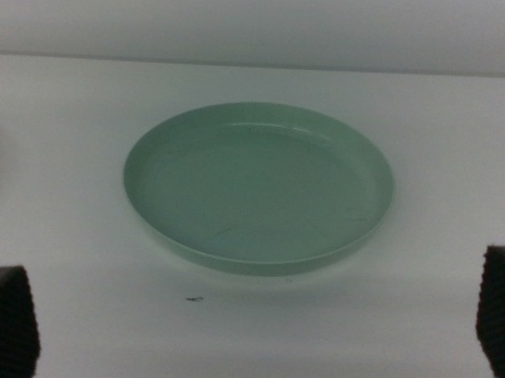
the green bowl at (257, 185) ahead of fingertips along the approach axis ... 11.2 inches
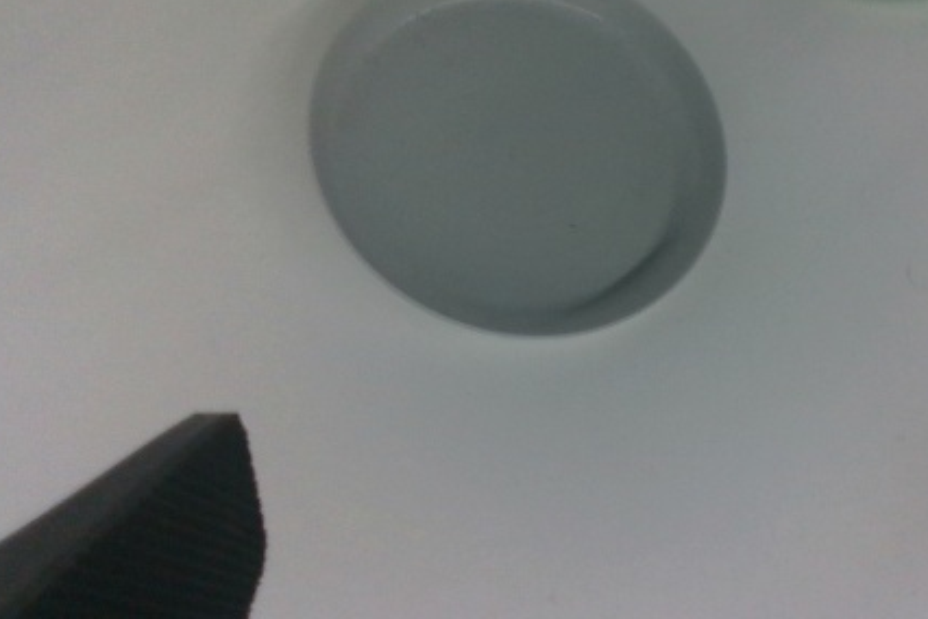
the grey bowl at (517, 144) ahead of fingertips along the approach axis ... 13.1 inches
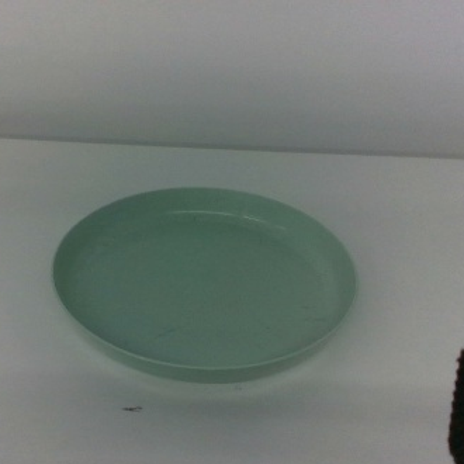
the green bowl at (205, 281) ahead of fingertips along the approach axis ... 11.1 inches
